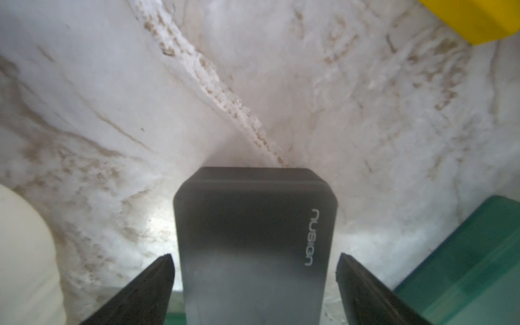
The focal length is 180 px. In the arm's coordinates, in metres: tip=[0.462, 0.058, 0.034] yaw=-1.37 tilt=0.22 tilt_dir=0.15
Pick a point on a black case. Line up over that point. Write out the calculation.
Black case: at (252, 233)
Going straight down, the gripper lands at: (257, 265)
Gap right in the picture ≈ -0.003 m
Gap up in the picture ≈ 0.024 m
Picture right, in the arm's axes = (cos(yaw), sin(yaw)) = (cos(-1.37), sin(-1.37)) = (0.199, -0.980)
Picture up, in the arm's axes = (-sin(yaw), cos(yaw)) = (0.980, 0.199)
Move = gap right × picture right + gap up × picture up = -0.003 × (0.199, -0.980) + 0.024 × (0.980, 0.199) = (0.023, 0.008) m
New position = tip + move = (0.462, 0.058) + (0.023, 0.008) = (0.485, 0.066) m
Length of the move = √(0.023² + 0.008²) = 0.024 m
Lined up before moving (within 0.02 m)? 0.024 ≥ 0.02, so no
